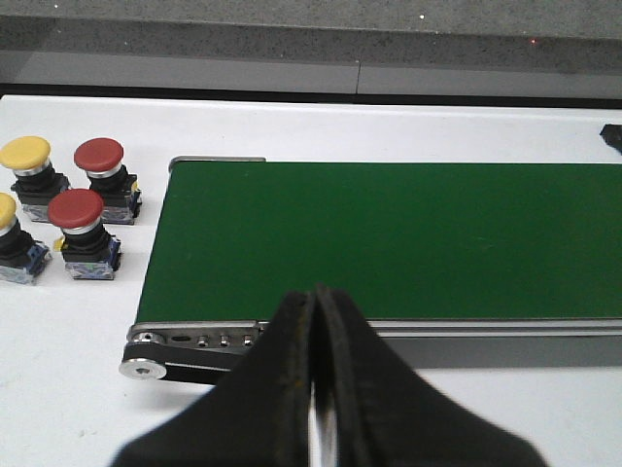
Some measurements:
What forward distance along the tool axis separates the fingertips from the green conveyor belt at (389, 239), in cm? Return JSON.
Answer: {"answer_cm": 22.8}
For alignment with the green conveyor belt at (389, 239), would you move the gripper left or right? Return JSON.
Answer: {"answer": "right"}
